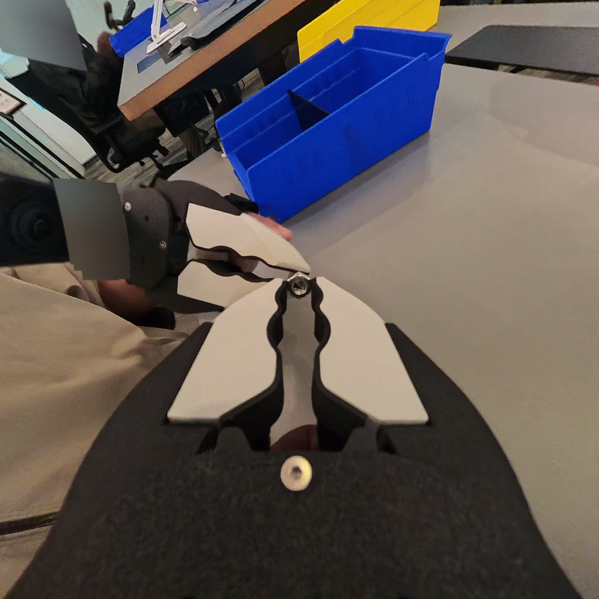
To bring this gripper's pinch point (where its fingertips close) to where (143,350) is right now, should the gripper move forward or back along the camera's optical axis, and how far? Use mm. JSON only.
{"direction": "forward", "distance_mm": 164}

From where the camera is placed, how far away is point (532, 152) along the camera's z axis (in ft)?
0.952

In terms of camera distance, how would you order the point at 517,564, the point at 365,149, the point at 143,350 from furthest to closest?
1. the point at 365,149
2. the point at 143,350
3. the point at 517,564

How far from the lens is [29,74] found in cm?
149.3

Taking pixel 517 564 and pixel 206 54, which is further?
pixel 206 54

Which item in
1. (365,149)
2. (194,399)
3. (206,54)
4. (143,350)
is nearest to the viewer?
(194,399)

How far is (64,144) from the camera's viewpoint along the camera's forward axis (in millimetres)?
3511

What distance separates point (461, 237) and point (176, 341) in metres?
0.373

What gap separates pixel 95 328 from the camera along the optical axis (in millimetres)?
278

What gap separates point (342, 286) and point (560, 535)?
0.237 metres

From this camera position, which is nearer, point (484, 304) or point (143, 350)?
point (484, 304)

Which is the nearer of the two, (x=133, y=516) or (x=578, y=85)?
(x=133, y=516)

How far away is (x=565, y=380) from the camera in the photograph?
7.22 inches

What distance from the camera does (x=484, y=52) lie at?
42.2cm

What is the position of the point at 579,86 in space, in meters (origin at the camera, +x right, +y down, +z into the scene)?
(0.349, -0.265, 0.313)

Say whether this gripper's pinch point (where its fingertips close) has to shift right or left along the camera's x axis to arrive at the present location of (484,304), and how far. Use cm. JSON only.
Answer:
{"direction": "right", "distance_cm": 16.9}

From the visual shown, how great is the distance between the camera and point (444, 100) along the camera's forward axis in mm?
397

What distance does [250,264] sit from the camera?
228 mm

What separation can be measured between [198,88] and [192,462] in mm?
805

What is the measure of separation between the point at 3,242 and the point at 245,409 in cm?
14.8

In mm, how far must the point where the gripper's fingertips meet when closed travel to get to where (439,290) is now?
176

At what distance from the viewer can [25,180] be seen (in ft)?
0.400

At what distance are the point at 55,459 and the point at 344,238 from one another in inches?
13.82

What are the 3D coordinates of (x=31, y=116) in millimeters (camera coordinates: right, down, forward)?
(-3518, -2410, 3305)

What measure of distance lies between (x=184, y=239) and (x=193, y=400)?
0.152 meters

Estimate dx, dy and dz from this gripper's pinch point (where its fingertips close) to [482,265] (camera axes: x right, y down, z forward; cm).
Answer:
(18.0, -2.4, 10.4)

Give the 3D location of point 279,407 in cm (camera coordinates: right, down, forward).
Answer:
(-0.6, 3.3, 7.6)
